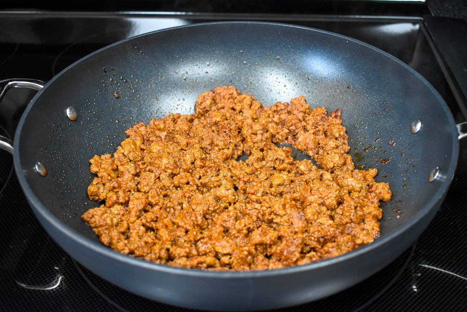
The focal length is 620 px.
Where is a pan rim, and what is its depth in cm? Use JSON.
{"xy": [206, 272], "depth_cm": 38.5}
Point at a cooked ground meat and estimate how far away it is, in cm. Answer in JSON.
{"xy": [232, 194], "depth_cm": 51.6}
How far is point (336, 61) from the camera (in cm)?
58.7
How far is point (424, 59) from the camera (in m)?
0.651
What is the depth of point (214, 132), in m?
0.578
